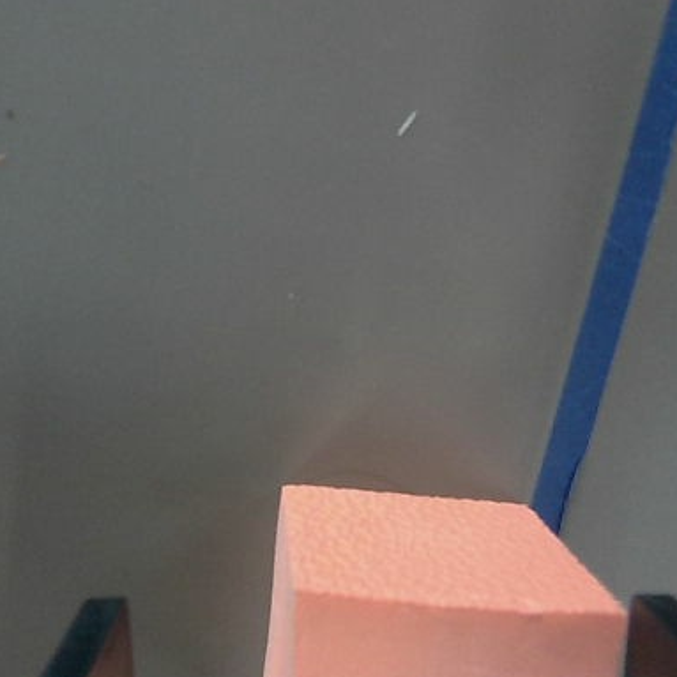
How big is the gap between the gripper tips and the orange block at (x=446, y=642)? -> I'd put it at 2.0 cm.
